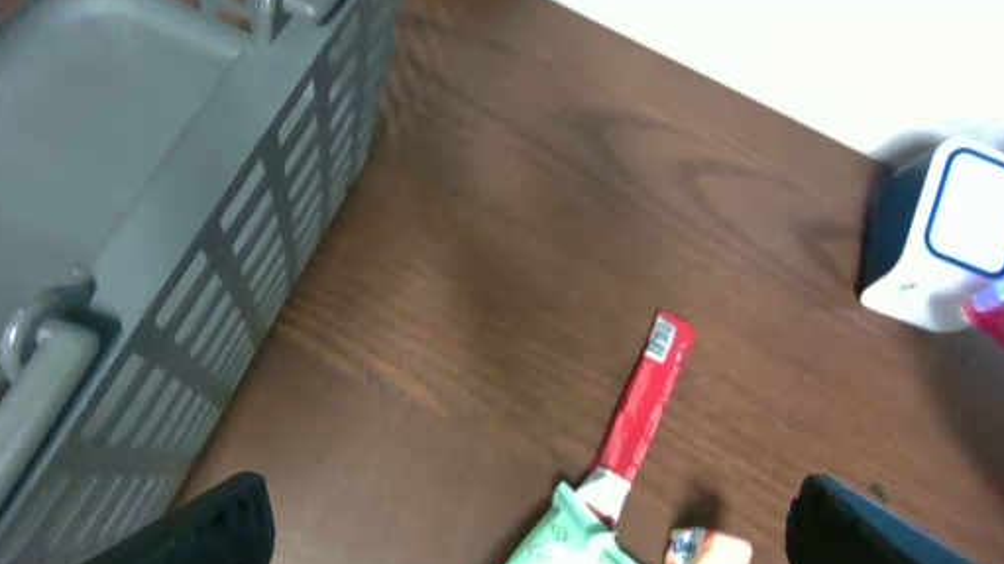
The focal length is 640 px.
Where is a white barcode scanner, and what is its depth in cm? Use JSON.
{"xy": [949, 207], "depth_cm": 45.6}
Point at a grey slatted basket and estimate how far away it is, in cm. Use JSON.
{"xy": [138, 67], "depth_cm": 42.4}
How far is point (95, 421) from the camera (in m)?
0.178
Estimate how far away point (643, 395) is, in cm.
43.3
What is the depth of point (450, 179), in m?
0.468
